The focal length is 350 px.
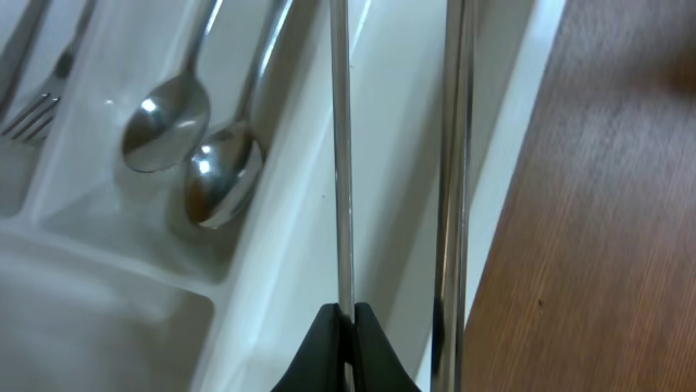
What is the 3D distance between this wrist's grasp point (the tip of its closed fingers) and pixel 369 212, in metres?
0.128

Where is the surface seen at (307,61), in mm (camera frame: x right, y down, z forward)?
(-26, -84, 218)

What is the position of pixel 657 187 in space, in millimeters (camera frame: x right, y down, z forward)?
(203, -6, 230)

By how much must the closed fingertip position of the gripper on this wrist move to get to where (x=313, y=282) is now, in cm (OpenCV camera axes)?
(-2.1, 1.9, 12.2)

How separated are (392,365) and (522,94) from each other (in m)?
0.173

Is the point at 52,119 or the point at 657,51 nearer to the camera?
the point at 52,119

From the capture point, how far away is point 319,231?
218 millimetres

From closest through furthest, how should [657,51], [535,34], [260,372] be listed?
[535,34], [260,372], [657,51]

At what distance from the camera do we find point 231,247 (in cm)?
20.7

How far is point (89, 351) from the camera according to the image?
8.31 inches

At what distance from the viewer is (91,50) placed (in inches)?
8.31

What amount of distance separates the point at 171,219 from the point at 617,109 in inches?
11.47

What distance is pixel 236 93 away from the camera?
21.5 centimetres

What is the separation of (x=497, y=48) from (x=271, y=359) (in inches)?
9.10

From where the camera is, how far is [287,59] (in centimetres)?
21.8

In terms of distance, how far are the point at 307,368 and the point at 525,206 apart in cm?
20.6

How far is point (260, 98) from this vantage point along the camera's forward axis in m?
0.216

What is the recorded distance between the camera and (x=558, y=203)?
0.227 metres

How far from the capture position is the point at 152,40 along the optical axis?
0.199 m

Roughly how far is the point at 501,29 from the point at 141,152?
0.225 m

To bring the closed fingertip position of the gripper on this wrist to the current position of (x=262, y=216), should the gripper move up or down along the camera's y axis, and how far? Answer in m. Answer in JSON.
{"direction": "up", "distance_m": 0.022}

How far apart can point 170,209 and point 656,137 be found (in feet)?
1.027

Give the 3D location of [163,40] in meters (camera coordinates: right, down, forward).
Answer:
(-0.106, -0.089, 0.200)

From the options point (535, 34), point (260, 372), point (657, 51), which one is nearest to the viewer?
point (535, 34)

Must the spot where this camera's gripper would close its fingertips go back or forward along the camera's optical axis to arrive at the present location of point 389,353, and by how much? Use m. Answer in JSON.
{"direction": "back", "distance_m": 0.029}

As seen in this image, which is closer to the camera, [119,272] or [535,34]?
[535,34]
